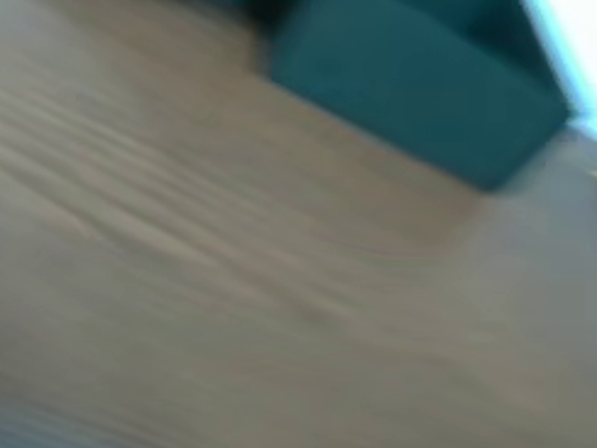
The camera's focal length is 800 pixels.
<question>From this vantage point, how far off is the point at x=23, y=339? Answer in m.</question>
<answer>About 0.266 meters from the camera.</answer>
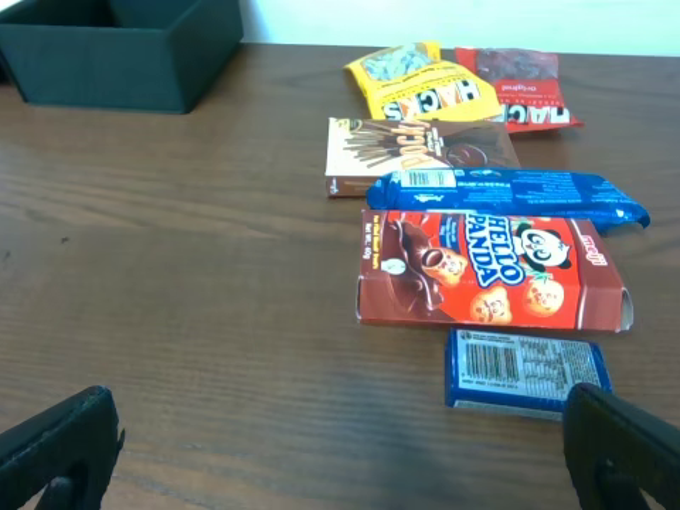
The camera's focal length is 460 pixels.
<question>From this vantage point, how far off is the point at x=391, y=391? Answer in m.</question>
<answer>About 0.247 meters from the camera.</answer>
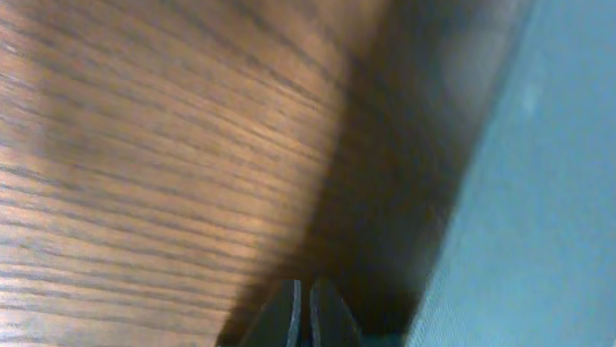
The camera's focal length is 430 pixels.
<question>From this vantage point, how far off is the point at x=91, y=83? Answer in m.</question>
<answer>About 0.128 meters from the camera.</answer>
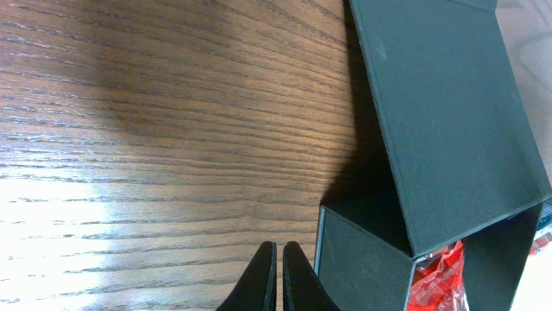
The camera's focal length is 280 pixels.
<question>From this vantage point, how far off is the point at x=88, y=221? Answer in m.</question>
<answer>About 0.141 meters from the camera.</answer>
